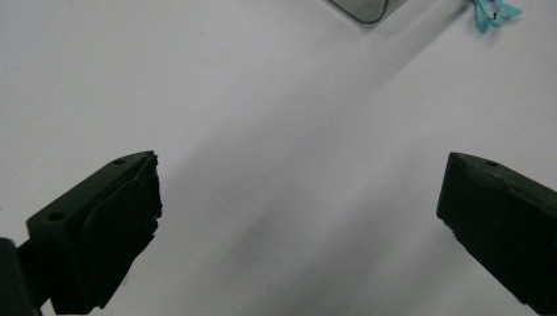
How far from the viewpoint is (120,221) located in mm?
69

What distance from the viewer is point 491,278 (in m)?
0.110

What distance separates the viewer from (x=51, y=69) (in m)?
0.177

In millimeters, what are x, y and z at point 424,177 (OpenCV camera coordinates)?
(64, 8, 125)

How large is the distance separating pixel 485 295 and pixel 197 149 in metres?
0.138

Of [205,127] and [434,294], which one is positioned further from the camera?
[205,127]

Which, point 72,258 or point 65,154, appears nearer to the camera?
point 72,258

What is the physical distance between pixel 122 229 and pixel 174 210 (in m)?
0.068

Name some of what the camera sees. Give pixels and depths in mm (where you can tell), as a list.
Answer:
- box (368,7)
- star clip (494,12): 142 mm

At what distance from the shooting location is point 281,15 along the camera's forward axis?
0.164m

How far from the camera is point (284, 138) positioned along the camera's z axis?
14.0 centimetres

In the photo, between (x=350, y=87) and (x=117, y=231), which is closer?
(x=117, y=231)

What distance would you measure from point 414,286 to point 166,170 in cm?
12.3

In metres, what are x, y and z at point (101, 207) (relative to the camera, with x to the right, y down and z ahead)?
(-0.039, 0.011, 0.063)

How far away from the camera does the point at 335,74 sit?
147 millimetres

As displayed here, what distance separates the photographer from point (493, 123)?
0.421 ft

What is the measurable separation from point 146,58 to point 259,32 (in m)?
0.069

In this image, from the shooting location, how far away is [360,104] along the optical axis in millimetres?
140
